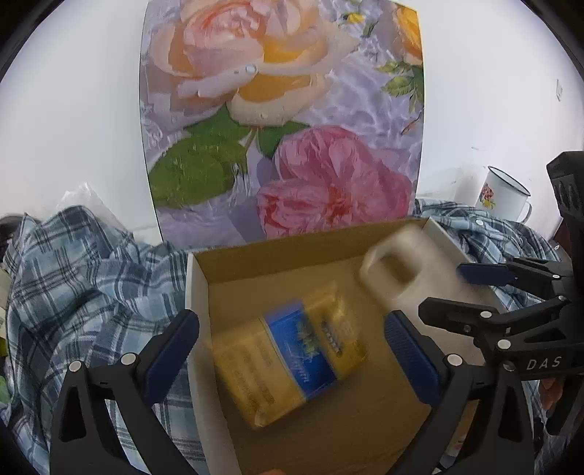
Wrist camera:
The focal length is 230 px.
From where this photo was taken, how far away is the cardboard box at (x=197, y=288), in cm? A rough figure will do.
Approximately 15 centimeters.
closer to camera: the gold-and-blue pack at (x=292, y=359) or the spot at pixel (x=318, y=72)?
The gold-and-blue pack at (x=292, y=359).
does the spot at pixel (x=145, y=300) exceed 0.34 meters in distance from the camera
No.
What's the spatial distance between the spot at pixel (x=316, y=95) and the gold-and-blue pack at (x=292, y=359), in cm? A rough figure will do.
Approximately 21 centimeters.
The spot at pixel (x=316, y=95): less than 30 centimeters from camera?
Yes.
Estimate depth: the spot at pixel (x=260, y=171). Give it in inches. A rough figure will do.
Approximately 8 inches.
